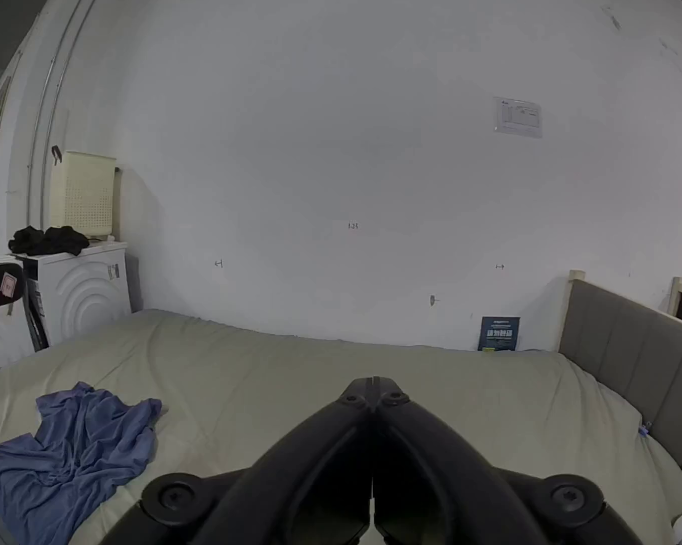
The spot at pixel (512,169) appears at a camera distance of 96 cm.
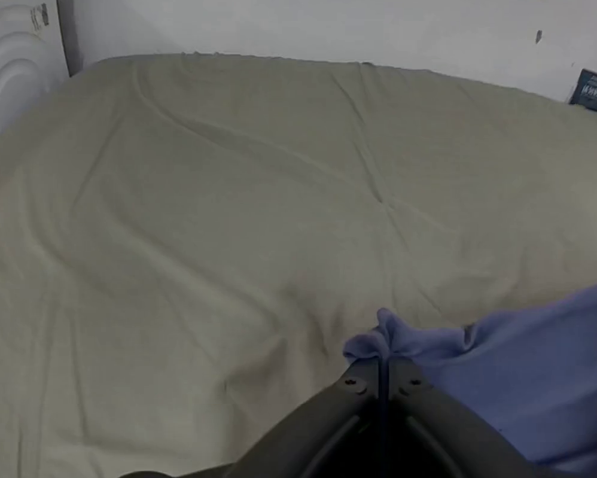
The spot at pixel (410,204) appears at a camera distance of 42 cm.
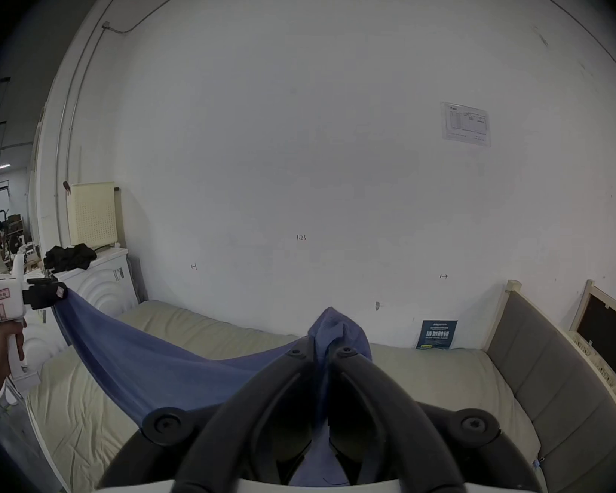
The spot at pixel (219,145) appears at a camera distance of 89 cm.
